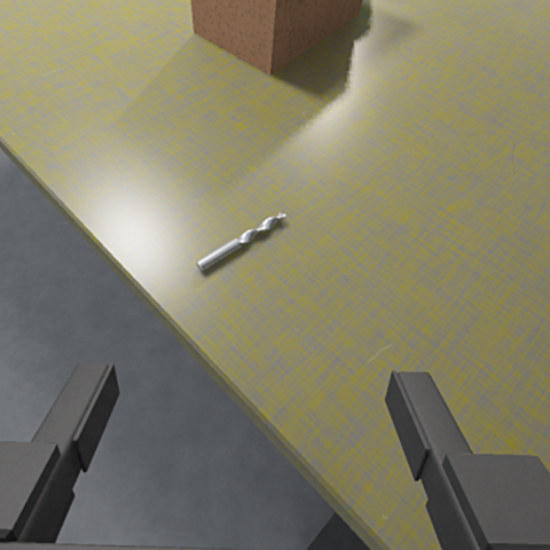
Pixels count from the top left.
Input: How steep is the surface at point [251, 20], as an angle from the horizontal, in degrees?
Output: about 90°
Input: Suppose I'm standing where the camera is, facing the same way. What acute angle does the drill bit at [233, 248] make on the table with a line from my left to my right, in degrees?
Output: about 39°
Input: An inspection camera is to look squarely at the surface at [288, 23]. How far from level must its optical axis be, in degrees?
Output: about 0°
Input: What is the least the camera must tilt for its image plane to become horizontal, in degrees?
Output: about 30°
